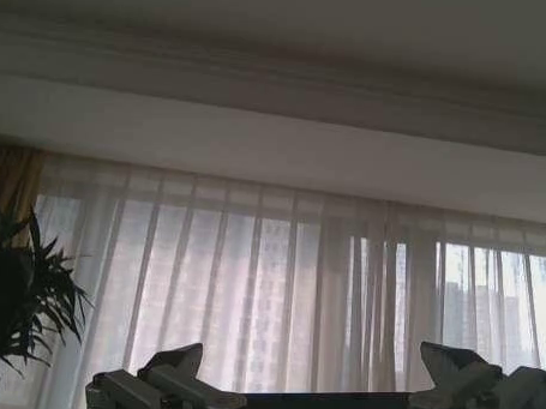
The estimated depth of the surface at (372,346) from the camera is 2.47 metres.
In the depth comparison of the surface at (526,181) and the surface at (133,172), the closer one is the surface at (526,181).
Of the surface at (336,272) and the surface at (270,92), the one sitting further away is the surface at (336,272).
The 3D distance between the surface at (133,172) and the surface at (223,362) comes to 1.19 metres.
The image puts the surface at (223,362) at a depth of 2.36 metres.
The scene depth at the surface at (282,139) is 2.13 metres.
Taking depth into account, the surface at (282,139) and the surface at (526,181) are 1.17 metres apart.
